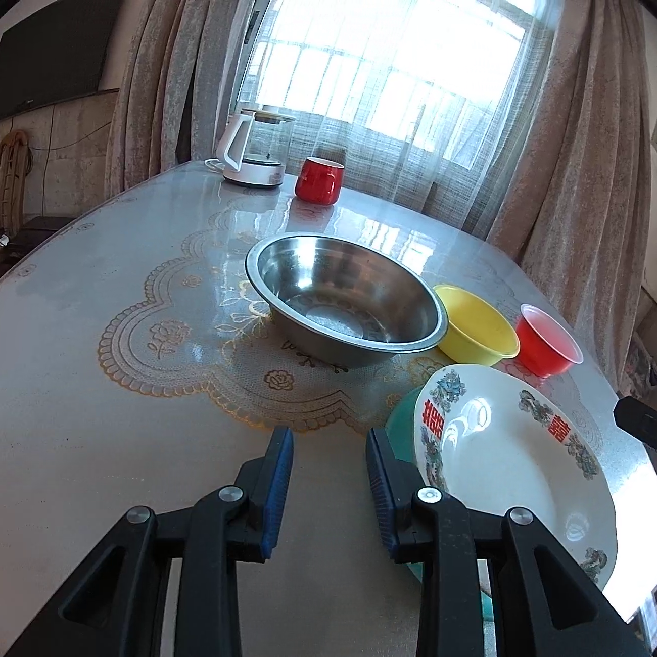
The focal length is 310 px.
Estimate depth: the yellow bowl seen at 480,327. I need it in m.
0.340m
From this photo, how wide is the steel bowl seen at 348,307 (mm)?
155mm
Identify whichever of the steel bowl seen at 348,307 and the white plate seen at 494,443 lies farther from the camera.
the steel bowl
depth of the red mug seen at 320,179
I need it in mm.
519mm
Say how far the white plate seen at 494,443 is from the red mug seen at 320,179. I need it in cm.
52.5cm
